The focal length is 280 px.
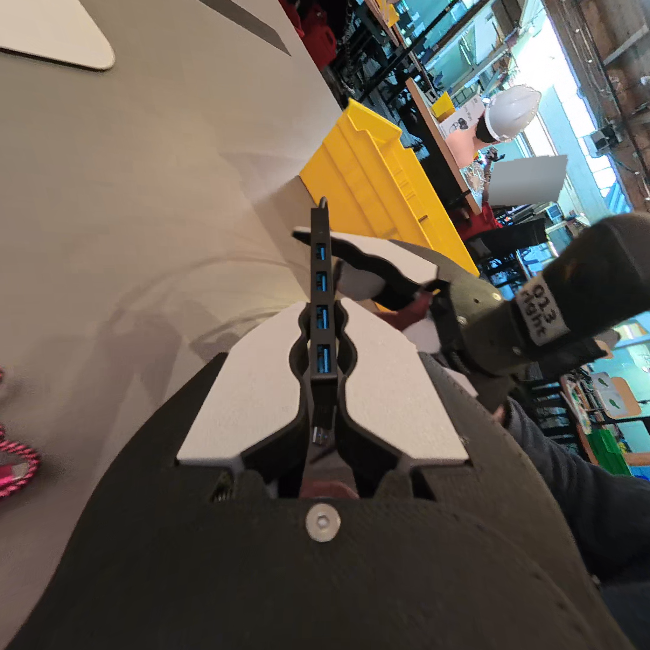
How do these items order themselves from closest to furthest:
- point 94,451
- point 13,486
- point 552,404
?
point 13,486
point 94,451
point 552,404

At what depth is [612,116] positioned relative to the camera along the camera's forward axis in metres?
4.842

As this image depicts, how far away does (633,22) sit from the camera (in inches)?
158.32

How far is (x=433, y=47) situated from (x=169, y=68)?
5974mm

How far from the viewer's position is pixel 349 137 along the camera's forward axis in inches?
12.49

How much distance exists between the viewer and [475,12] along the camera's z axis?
395.3 cm

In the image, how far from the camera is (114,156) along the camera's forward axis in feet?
0.637

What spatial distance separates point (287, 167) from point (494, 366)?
1.081 feet

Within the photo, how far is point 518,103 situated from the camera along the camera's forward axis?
1.225 metres

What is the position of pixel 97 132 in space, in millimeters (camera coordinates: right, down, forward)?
(-154, -131, 192)

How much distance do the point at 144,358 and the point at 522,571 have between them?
17.9 cm

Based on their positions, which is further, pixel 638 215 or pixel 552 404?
pixel 552 404

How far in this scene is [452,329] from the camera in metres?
0.181

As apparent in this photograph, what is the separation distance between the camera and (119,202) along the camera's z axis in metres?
0.185

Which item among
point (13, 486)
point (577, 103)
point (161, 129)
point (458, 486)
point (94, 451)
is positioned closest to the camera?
point (458, 486)

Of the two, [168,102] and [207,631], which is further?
[168,102]

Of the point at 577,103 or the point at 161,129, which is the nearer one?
the point at 161,129

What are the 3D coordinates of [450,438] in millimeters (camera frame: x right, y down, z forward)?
(30, 27, 67)

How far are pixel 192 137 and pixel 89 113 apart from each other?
8.0cm

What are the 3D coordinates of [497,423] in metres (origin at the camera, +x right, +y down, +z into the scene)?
(0.044, 0.025, 0.071)

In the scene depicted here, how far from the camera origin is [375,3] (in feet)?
8.829

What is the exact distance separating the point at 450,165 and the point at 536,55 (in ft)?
19.828

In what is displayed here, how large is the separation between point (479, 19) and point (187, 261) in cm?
723.6
